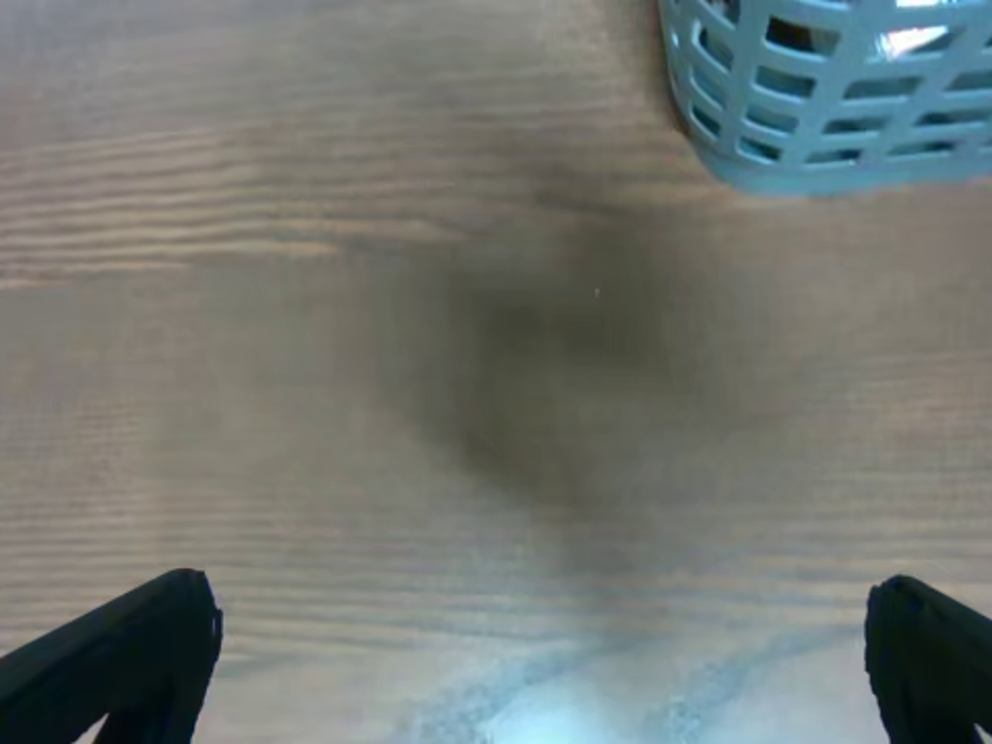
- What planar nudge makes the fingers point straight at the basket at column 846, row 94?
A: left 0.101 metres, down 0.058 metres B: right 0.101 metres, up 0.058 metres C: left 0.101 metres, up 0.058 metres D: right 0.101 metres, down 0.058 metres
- B
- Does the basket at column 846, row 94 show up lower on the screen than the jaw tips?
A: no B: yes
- A
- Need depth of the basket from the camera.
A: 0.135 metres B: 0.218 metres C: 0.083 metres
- B
